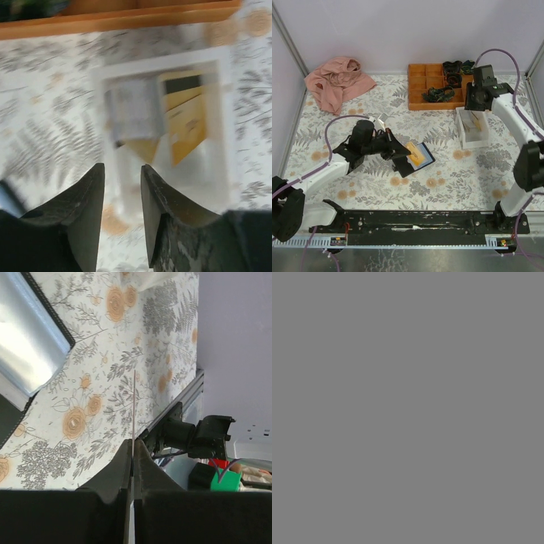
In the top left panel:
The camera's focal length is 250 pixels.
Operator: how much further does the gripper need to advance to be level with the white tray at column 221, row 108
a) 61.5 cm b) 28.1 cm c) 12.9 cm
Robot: c)
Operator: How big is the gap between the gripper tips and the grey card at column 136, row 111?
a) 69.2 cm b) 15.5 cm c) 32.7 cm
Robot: b)
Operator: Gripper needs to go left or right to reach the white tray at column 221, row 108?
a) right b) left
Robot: a)
